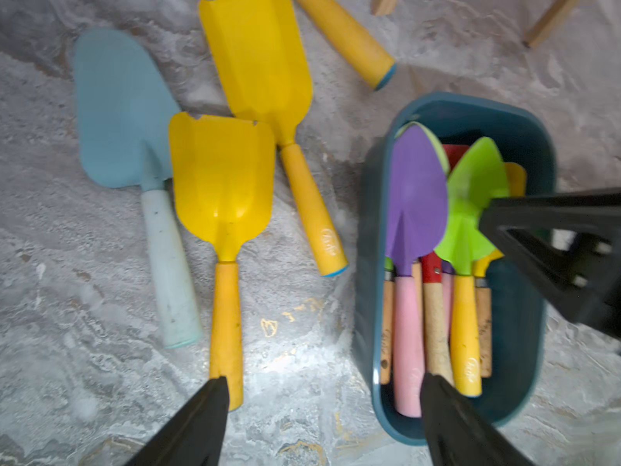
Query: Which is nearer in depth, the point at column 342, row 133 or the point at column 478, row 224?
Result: the point at column 478, row 224
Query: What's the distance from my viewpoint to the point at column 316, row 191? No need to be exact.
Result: 208 millimetres
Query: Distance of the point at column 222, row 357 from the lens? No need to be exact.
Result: 190 millimetres
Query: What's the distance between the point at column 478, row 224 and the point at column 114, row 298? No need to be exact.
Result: 274 millimetres
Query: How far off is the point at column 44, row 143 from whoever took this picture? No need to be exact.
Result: 184 millimetres
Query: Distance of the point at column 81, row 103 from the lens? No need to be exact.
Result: 179 millimetres
